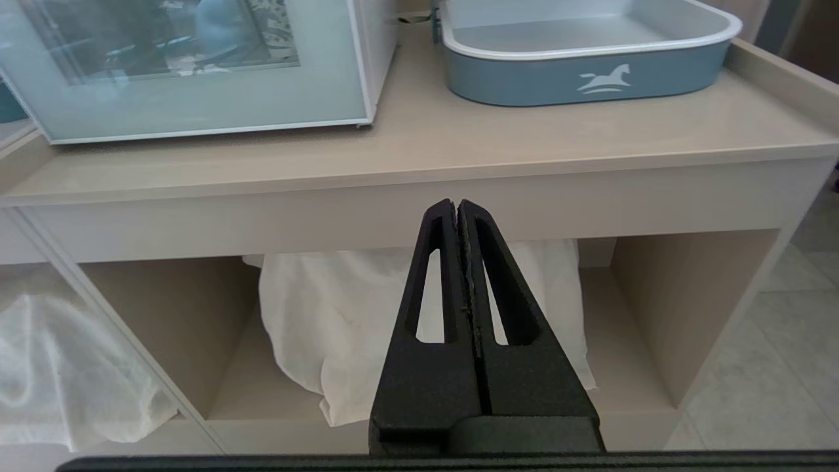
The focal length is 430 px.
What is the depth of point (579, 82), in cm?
46.9
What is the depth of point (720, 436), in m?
1.037
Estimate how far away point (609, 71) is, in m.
0.461
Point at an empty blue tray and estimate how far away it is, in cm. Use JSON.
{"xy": [576, 73], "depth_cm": 46.3}
